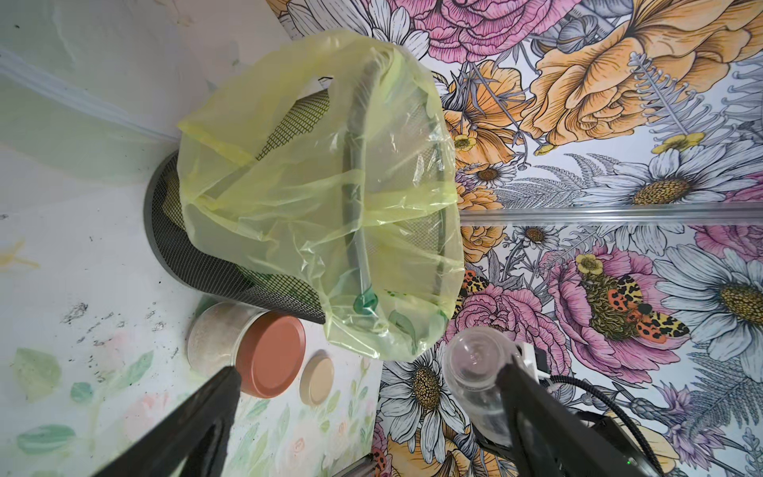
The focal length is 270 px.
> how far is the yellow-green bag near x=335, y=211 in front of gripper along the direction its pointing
around 2.7 in
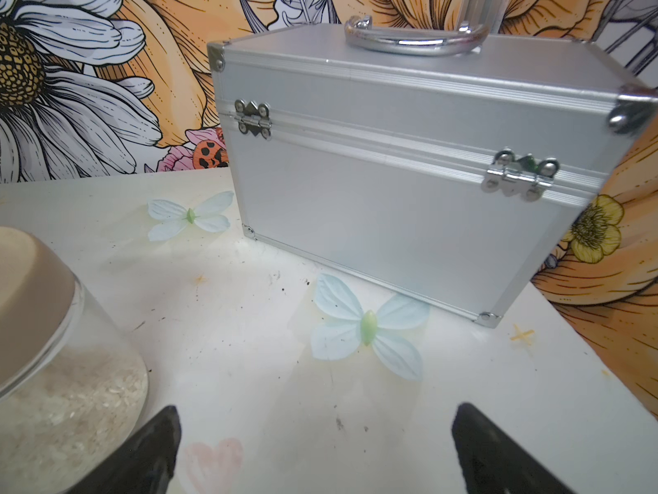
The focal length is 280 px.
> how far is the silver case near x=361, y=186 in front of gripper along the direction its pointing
around 5.3 in
